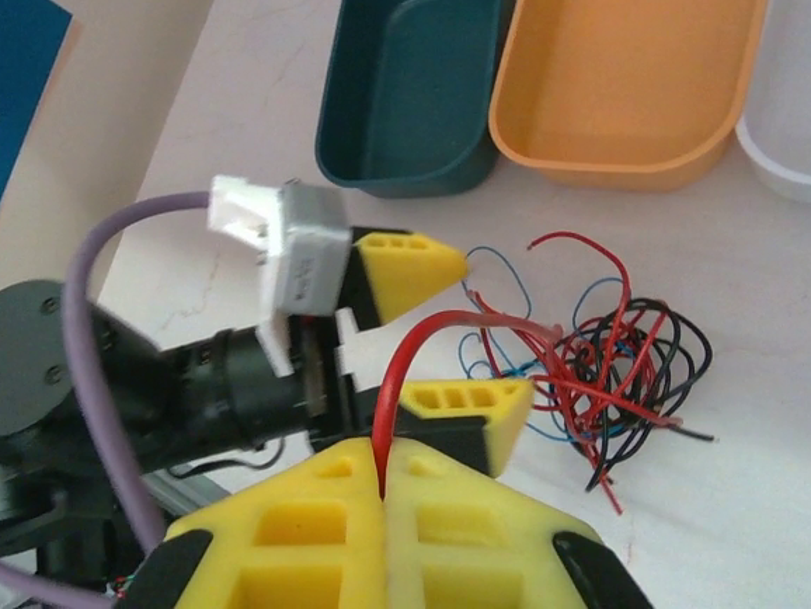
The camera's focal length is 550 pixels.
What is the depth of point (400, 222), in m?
0.512
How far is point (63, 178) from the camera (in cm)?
72.1
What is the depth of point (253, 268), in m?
0.595
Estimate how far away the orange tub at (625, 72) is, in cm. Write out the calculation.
Physical size ~ 17.1 cm
Opposite edges: (514, 22), (749, 77)
Apparent size = sqrt((749 - 514)**2 + (77 - 22)**2) = 241 px
Depth = focal length * physical size / apparent size = 550 * 17.1 / 241 = 39.0 cm
